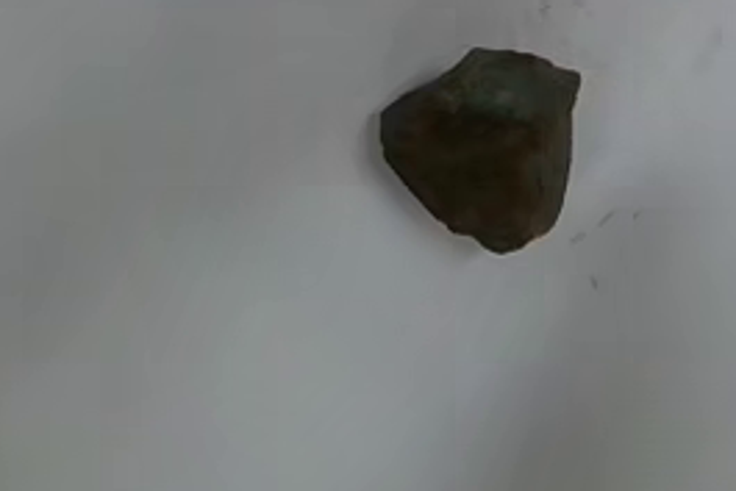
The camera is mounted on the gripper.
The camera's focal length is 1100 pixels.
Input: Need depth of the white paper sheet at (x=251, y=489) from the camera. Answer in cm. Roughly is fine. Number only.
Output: 17
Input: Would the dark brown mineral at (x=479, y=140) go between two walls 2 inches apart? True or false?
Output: True.
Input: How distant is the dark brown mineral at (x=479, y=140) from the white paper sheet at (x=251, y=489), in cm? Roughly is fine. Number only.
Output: 7
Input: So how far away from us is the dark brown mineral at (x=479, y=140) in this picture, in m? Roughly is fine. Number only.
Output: 0.13
